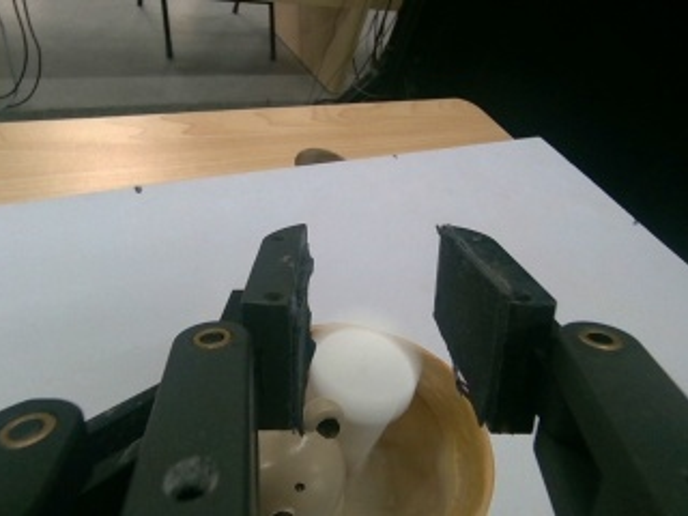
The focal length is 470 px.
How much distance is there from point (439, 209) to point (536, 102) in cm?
72.8

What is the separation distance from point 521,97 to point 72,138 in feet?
2.949

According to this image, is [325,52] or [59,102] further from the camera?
[325,52]

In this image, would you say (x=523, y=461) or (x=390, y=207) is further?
(x=390, y=207)

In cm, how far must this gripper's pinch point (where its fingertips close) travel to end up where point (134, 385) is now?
13.4

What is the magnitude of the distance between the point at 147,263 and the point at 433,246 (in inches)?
7.14

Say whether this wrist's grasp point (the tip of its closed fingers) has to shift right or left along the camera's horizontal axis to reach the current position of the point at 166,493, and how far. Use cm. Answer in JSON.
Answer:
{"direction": "left", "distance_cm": 2.2}

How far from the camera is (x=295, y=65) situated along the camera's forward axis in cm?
191.5

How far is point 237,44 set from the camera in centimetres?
189.5

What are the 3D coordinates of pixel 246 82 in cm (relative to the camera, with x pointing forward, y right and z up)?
(170.8, -36.3, 64.7)

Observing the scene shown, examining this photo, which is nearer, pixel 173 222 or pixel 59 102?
pixel 173 222

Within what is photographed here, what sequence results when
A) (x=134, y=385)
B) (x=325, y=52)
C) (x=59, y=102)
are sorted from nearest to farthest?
1. (x=134, y=385)
2. (x=59, y=102)
3. (x=325, y=52)

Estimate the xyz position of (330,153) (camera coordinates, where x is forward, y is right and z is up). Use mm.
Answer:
(389, -12, 87)

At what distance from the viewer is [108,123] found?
1.087ft

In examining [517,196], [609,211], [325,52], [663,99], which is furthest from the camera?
[325,52]

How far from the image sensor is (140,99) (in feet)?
4.771

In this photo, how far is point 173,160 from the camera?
32.8cm

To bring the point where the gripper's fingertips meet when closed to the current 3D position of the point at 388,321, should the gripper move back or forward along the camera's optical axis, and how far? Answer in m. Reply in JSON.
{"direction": "forward", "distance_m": 0.151}

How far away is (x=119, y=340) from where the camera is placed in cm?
20.7

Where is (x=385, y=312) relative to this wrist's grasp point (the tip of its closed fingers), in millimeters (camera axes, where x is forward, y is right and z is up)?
(154, 18, -24)

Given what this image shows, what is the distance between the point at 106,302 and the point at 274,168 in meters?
0.174

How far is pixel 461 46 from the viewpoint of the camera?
1.118 metres

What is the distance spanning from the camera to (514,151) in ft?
1.457

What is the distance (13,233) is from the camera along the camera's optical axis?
0.227m

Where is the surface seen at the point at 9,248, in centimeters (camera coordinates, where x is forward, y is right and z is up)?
(22.1, -16.4, 0.5)

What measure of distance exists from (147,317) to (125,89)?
1.498 metres

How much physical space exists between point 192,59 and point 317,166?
162.6 cm
